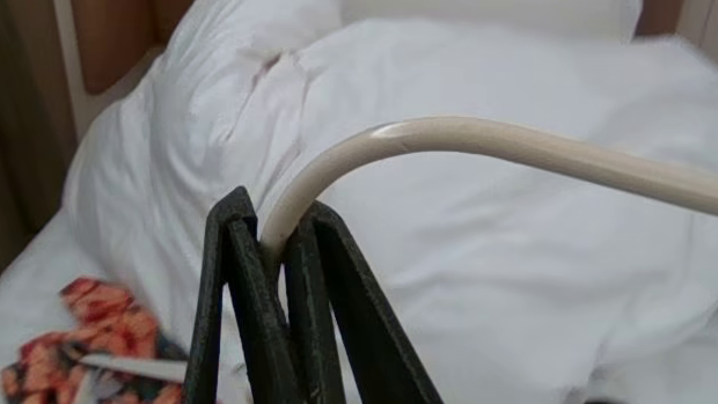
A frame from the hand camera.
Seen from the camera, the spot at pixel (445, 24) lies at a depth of 43.3 inches.
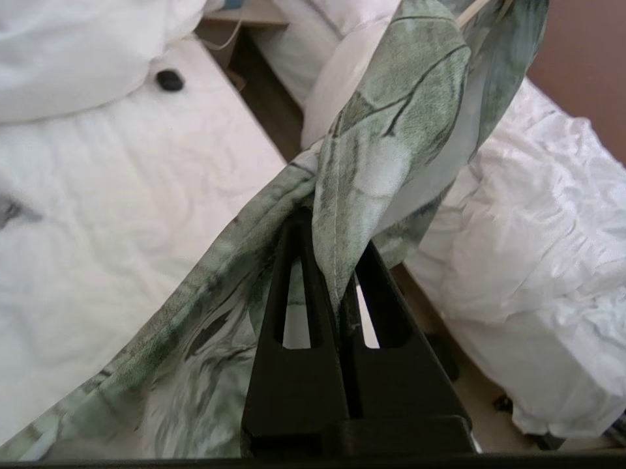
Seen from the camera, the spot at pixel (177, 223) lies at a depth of 28.5 inches.
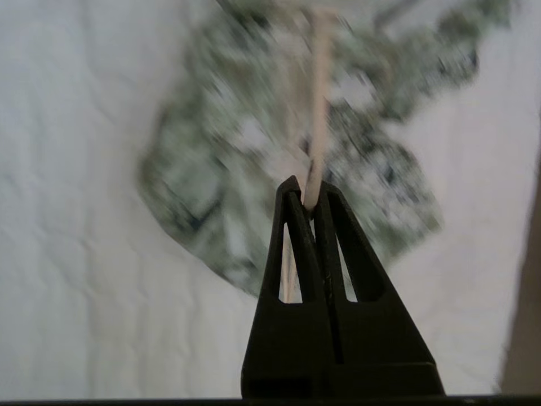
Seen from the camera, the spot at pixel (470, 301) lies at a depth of 18.2 inches.
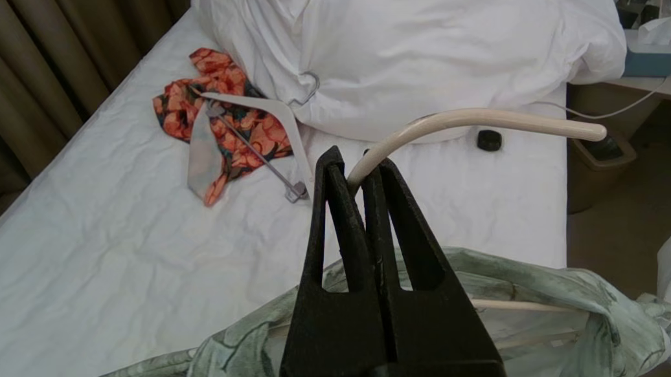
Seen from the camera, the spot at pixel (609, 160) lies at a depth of 55.8 inches.
